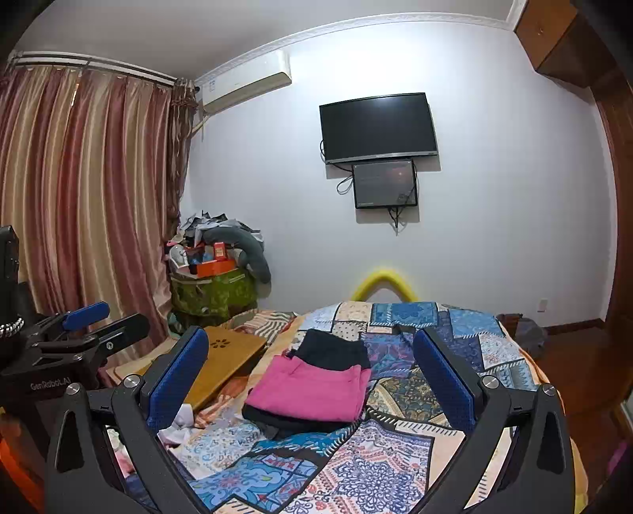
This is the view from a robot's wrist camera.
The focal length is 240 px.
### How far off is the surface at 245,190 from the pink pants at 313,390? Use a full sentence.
The pink pants at 313,390 and the surface at 245,190 are 5.6 ft apart.

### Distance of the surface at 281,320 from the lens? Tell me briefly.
The surface at 281,320 sits 3.7 ft from the camera.

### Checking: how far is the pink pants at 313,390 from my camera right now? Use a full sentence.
The picture puts the pink pants at 313,390 at a depth of 1.6 ft.

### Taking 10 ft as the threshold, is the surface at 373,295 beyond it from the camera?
No.

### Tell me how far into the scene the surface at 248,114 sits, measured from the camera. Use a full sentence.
From the viewpoint of this photo, the surface at 248,114 is 5.6 ft away.

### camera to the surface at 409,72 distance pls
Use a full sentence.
The z-distance from the camera to the surface at 409,72 is 3.9 ft.

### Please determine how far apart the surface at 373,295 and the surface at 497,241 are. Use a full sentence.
As the crow flies, the surface at 373,295 to the surface at 497,241 is 3.1 ft.

